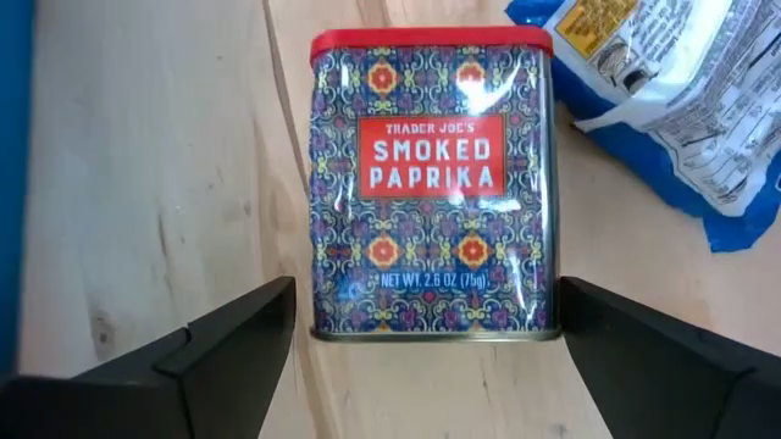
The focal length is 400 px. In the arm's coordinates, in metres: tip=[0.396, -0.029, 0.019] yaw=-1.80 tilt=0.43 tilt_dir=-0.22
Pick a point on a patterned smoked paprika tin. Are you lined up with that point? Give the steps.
Patterned smoked paprika tin: at (435, 200)
Going straight down, the gripper lands at: (430, 292)
Error right in the image ≈ 0.001 m
Error up in the image ≈ 0.024 m
Image right, in the arm's axes = (cos(yaw), sin(yaw)) = (cos(-1.80), sin(-1.80)) = (-0.227, -0.974)
Image up, in the arm's axes = (-sin(yaw), cos(yaw)) = (0.974, -0.227)
Move = error right × image right + error up × image up = 0.001 × (-0.227, -0.974) + 0.024 × (0.974, -0.227) = (0.023, -0.006) m
New position = tip + move = (0.396, -0.029) + (0.023, -0.006) = (0.419, -0.035) m
Length of the move = √(0.023² + (-0.006)²) = 0.024 m
Lined up (within 0.02 m)? 0.024 ≥ 0.02, so no
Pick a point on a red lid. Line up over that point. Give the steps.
Red lid: at (527, 35)
Going straight down, the gripper lands at: (430, 292)
Error right in the image ≈ 0.024 m
Error up in the image ≈ 0.064 m
Image right, in the arm's axes = (cos(yaw), sin(yaw)) = (cos(-1.80), sin(-1.80)) = (-0.227, -0.974)
Image up, in the arm's axes = (-sin(yaw), cos(yaw)) = (0.974, -0.227)
Move = error right × image right + error up × image up = 0.024 × (-0.227, -0.974) + 0.064 × (0.974, -0.227) = (0.057, -0.038) m
New position = tip + move = (0.396, -0.029) + (0.057, -0.038) = (0.453, -0.067) m
Length of the move = √(0.057² + (-0.038)²) = 0.069 m
Lined up already (within 0.02 m)? 0.069 ≥ 0.02, so no
